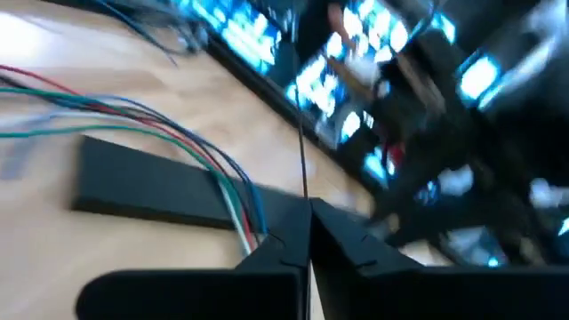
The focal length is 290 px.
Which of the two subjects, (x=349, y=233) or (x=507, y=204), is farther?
(x=507, y=204)

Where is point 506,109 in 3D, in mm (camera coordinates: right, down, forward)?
(128, -31, 166)

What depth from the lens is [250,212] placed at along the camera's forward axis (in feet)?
0.746

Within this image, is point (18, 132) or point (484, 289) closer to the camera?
point (484, 289)

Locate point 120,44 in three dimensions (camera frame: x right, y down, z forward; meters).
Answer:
(-0.181, -0.129, 0.311)

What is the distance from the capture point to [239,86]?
1.613 ft

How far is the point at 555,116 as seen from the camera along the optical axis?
156mm

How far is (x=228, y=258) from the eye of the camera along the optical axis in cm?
18.6

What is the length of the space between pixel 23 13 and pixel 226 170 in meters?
0.207

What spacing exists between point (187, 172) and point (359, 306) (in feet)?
0.588

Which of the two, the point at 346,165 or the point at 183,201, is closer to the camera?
the point at 183,201

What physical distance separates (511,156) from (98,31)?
37.7cm

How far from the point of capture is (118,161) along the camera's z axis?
17.7cm

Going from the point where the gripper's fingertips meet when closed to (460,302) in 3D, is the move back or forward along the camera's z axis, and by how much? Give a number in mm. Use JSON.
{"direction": "back", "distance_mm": 74}

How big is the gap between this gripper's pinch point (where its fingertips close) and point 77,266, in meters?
0.105

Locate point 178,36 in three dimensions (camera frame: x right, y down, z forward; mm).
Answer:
(-164, -192, 434)

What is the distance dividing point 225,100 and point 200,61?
0.101 metres

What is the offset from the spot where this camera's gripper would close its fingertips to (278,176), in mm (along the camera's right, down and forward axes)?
(-19, -3, 223)

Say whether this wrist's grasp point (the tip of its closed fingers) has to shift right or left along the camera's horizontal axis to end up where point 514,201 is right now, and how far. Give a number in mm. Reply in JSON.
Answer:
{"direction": "right", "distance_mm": 122}

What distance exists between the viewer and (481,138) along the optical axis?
0.550 feet

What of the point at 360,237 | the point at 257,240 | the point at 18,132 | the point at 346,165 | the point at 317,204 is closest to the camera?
the point at 360,237

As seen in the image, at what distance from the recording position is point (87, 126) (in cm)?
18.8

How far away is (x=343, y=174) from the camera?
51.2 cm

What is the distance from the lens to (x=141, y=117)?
23.5cm

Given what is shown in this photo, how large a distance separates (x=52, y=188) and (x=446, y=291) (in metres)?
0.173

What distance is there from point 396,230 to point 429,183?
0.037 meters

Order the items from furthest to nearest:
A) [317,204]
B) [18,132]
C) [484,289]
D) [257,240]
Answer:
[257,240] > [18,132] > [317,204] > [484,289]
